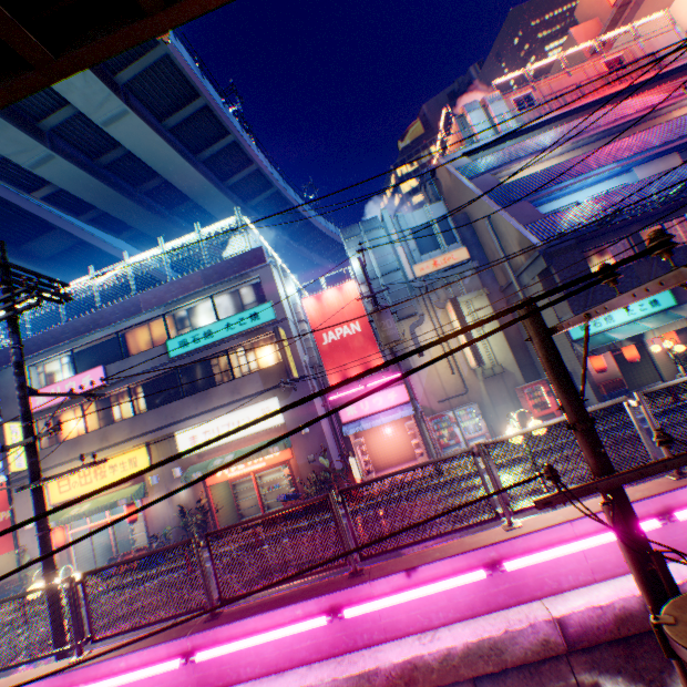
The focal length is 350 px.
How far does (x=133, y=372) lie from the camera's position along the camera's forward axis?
58.8 feet

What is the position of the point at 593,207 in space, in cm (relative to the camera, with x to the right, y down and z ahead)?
(1101, -599, 1578)

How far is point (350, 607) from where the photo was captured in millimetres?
5260

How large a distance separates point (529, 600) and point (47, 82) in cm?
1014

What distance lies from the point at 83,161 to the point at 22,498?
20.1 m

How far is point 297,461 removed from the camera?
16.1 metres

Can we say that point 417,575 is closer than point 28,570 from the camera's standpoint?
Yes

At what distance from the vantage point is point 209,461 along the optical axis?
16.6m

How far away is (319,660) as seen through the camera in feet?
17.1

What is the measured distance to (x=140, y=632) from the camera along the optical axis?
9.41 metres

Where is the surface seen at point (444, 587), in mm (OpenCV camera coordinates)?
(1460, 3523, 5133)

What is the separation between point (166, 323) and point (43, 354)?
23.4ft

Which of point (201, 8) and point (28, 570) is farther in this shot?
point (28, 570)

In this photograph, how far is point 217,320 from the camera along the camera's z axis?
57.9ft

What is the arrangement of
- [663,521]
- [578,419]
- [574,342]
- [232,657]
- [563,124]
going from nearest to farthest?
[578,419]
[663,521]
[232,657]
[574,342]
[563,124]

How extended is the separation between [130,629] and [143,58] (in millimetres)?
24743

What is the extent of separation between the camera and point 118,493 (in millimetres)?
16785

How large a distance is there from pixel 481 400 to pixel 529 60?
225ft

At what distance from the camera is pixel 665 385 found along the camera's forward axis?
5.61 meters

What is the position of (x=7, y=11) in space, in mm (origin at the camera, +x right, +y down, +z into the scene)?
(-4266, -4209, 4441)

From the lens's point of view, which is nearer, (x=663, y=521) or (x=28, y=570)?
(x=663, y=521)

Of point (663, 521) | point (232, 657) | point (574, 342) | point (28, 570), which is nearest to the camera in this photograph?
point (663, 521)

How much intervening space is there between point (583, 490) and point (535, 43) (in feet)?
258
